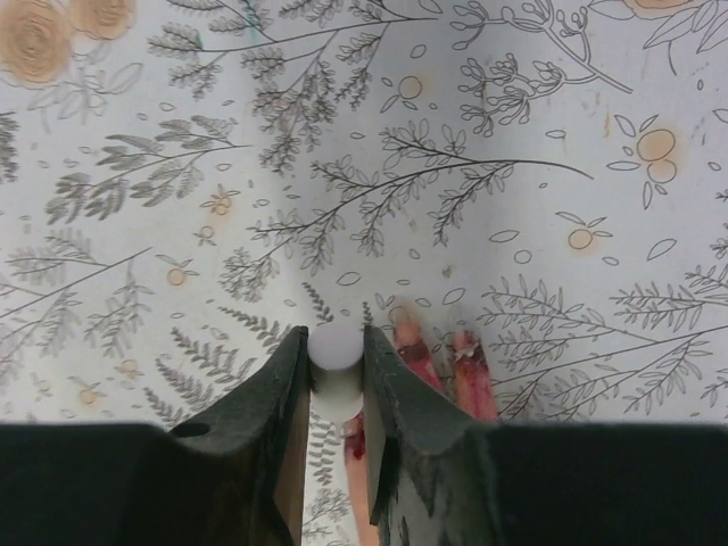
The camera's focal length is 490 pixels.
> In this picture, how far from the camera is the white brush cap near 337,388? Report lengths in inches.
About 5.0 inches.
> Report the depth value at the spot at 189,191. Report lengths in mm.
Its depth is about 219 millimeters.
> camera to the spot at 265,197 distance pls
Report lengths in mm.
Maybe 214 millimeters.
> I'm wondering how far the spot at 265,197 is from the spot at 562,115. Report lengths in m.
I'd say 0.123 meters.
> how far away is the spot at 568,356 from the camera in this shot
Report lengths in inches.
Its depth is about 8.1 inches.
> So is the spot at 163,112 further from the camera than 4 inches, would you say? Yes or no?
yes
